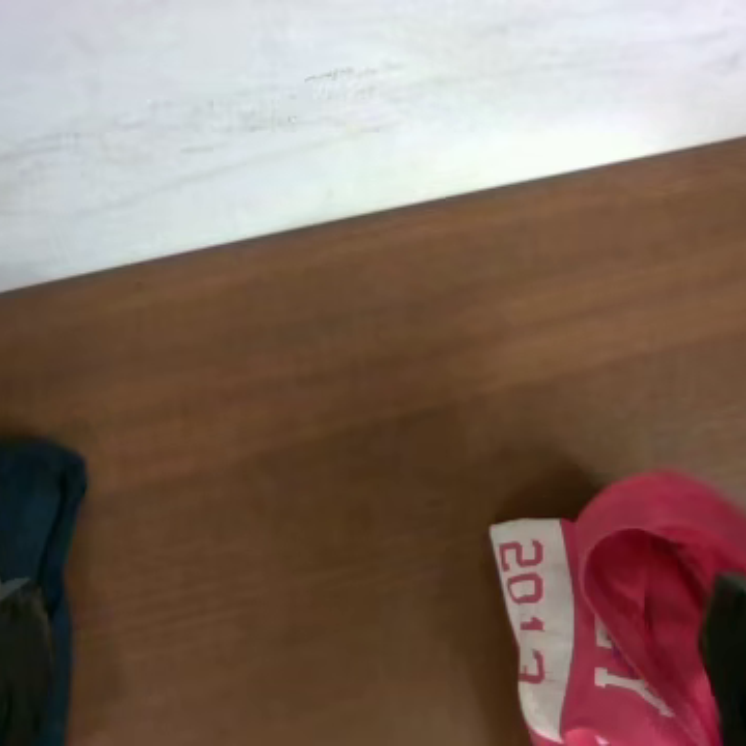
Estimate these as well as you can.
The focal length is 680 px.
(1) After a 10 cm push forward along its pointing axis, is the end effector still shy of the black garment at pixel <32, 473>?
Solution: Yes.
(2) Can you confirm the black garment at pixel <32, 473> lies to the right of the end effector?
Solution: No.
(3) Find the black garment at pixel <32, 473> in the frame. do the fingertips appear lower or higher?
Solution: Lower.
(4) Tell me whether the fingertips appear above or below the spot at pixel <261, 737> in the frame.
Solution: Above.
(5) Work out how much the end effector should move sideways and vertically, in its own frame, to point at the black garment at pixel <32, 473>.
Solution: Left by 19.7 cm / down by 14.5 cm.
